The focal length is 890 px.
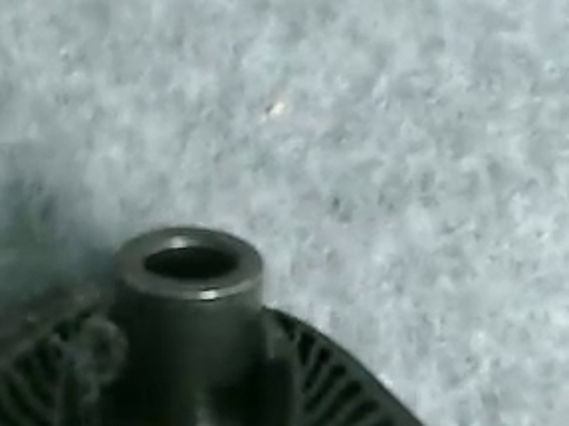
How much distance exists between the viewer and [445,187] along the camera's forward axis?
16.9cm

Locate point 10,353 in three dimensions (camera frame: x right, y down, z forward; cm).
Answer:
(-3.3, 1.7, 10.7)

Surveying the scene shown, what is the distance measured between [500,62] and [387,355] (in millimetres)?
61

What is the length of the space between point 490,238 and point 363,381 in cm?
6.8

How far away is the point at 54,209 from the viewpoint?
0.531ft

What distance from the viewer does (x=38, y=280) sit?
0.523 ft

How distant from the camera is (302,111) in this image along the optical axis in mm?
169

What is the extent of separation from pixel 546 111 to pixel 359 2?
0.041 metres

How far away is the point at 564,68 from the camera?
175mm

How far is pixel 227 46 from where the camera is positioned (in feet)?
0.558

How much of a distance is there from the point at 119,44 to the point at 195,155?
1.03 inches

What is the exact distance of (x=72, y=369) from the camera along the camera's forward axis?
10.7 centimetres

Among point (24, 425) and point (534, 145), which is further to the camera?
point (534, 145)

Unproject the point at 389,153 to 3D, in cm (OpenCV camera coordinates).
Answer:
(2.0, -1.1, 16.9)

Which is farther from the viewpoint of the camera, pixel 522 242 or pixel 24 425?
pixel 522 242

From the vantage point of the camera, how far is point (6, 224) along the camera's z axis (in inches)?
6.32
